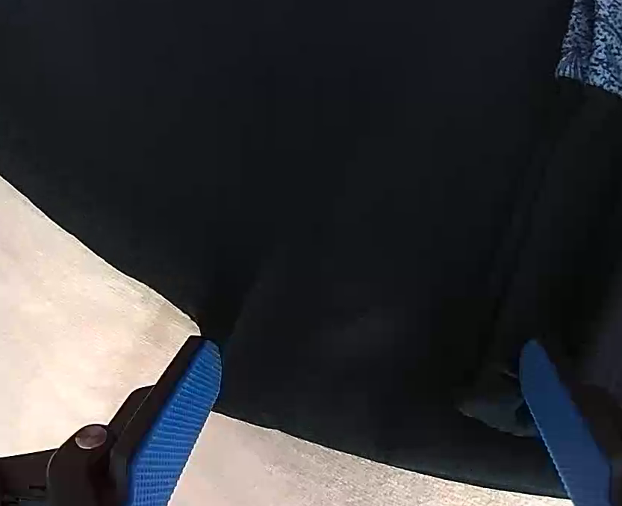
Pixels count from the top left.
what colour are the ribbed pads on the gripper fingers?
Blue
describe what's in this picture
A two-finger gripper is over a large piece of dark fabric lying on a pale beige surface, with a bit of patterned material at the top right.
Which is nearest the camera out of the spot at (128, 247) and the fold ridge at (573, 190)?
The fold ridge at (573, 190).
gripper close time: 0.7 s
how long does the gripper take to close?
The gripper takes 0.7 s to close.
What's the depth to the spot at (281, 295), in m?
Approx. 0.148 metres.
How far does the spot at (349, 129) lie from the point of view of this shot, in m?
Approx. 0.151 metres.
